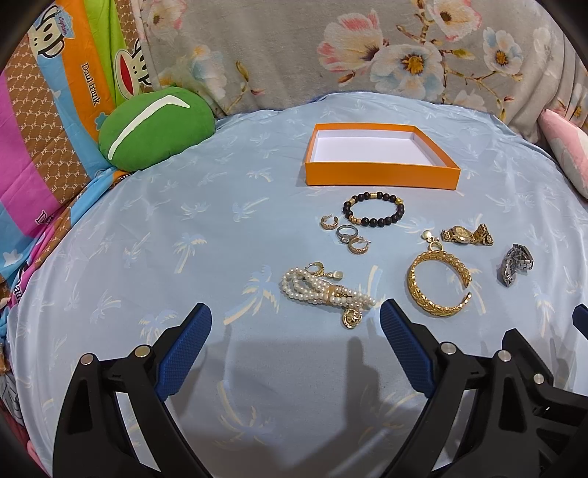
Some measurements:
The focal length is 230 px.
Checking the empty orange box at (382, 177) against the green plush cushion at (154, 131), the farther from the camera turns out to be the green plush cushion.
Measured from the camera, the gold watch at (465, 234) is 17.7 centimetres away.
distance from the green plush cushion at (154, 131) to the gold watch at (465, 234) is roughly 68.0 centimetres
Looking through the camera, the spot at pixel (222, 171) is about 36.2 centimetres away.
